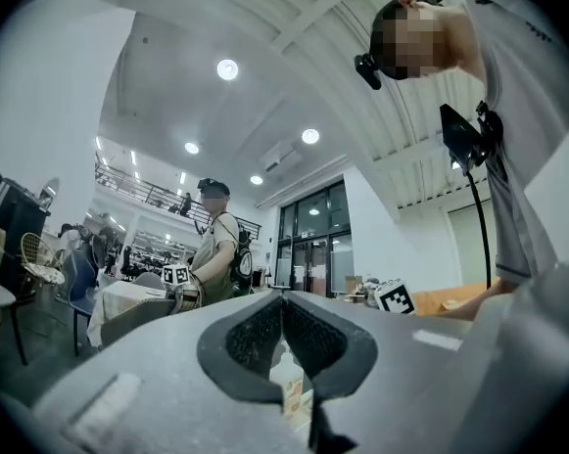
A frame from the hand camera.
Q1. For this image, determine the depth of pixel 178,109.
A1. About 3.55 m.

Q2. Depth of pixel 293,127 from the viewer?
A2. About 4.50 m.

Q3. Pixel 250,127 nearer to the lens than pixel 414,240?
A3. No.

Q4. Give me the depth of pixel 308,241.
A4. About 5.39 m.

